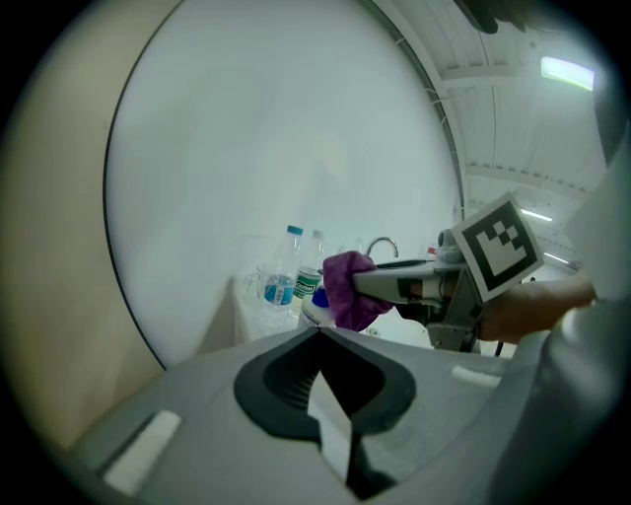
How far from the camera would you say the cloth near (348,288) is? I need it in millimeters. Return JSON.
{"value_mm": 180}
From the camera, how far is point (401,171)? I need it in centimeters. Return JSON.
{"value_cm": 77.8}
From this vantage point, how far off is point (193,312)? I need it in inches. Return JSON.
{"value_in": 13.6}
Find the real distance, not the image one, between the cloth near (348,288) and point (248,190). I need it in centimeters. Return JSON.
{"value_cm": 36.0}
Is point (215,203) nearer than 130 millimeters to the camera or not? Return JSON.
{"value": false}
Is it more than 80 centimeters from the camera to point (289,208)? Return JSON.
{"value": false}
